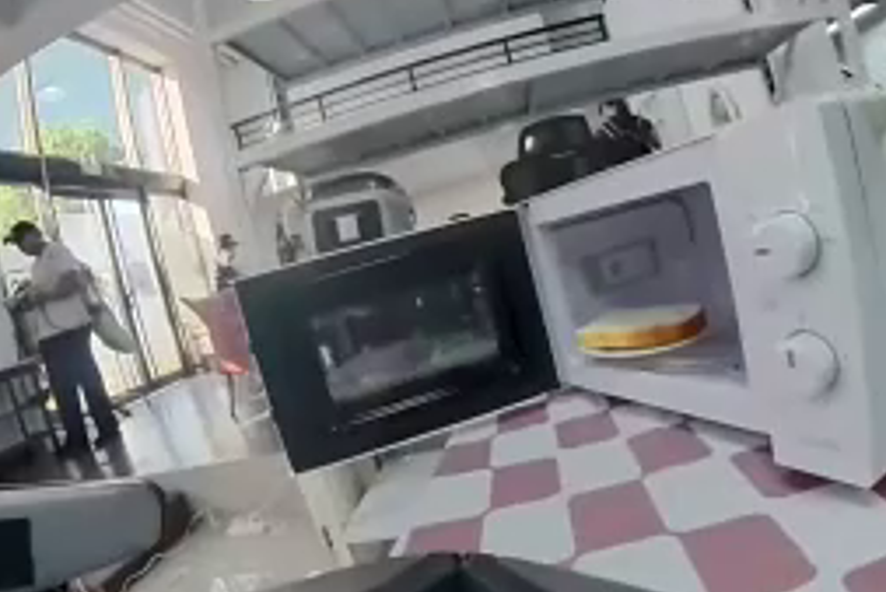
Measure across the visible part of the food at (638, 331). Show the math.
Real size ≈ 13.5 cm
Opposite edges: (578, 337), (704, 326)
Size in the image = sqrt((704 - 578)^2 + (337 - 326)^2) = 126 px
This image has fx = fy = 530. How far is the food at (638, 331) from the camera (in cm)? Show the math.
Distance from the camera = focal length * real size / size in the image = 530 * 13.5 / 126 = 56.8 cm
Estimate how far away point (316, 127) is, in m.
1.468
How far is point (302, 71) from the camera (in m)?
1.970
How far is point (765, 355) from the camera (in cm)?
32.8
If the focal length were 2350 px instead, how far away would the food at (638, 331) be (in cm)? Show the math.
Distance from the camera = focal length * real size / size in the image = 2350 * 13.5 / 126 = 251.8 cm
